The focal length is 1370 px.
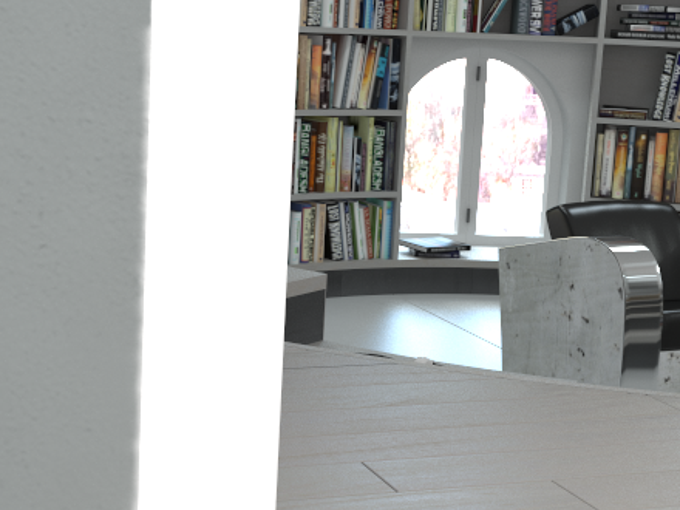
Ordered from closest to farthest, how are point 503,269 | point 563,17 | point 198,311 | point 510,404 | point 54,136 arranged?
point 54,136 < point 198,311 < point 510,404 < point 503,269 < point 563,17

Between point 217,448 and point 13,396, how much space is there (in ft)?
0.77

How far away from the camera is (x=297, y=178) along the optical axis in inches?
253

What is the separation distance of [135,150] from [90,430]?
30 centimetres

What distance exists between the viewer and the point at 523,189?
1348 inches

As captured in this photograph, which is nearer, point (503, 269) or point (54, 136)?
point (54, 136)

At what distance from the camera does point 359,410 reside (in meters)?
2.31

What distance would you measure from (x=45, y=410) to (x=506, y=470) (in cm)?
85

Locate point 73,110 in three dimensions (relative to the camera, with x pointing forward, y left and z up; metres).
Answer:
(1.37, 0.27, 0.15)

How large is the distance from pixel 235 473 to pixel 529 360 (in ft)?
11.4

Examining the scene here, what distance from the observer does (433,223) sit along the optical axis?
33.8 meters

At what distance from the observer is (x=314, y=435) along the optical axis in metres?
2.16

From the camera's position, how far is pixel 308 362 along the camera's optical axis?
260cm

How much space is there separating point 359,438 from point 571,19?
489 cm

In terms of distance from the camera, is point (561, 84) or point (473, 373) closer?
point (473, 373)

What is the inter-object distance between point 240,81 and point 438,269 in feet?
17.8

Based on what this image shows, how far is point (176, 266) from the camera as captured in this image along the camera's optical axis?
4.73 ft

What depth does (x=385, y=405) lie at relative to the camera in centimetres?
234

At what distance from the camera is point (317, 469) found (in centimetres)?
200

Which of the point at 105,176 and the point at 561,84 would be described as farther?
the point at 561,84

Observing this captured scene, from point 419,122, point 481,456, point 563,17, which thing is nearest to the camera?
point 481,456

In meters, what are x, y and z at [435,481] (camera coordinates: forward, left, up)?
(1.98, -0.14, -0.32)

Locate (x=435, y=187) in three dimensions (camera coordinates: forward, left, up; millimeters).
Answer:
(33694, -2301, 1639)
